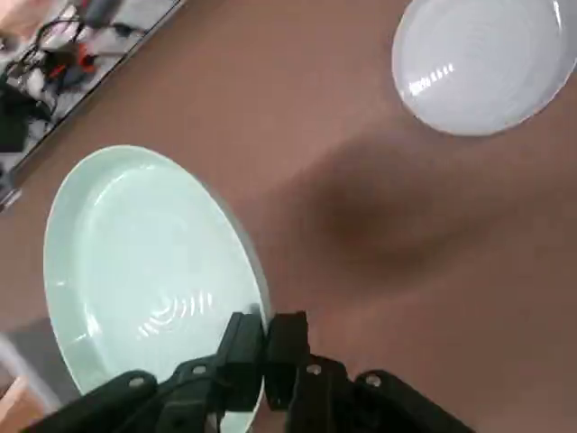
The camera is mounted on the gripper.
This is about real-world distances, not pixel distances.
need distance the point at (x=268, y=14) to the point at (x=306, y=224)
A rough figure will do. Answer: roughly 28 centimeters
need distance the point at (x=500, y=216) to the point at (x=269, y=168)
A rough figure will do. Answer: roughly 30 centimeters
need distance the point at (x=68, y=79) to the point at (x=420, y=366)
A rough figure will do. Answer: roughly 75 centimeters
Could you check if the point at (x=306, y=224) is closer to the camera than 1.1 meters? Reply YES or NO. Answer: YES
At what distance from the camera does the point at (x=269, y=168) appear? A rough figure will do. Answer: roughly 50 centimeters
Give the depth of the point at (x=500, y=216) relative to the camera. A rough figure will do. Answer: roughly 41 centimeters
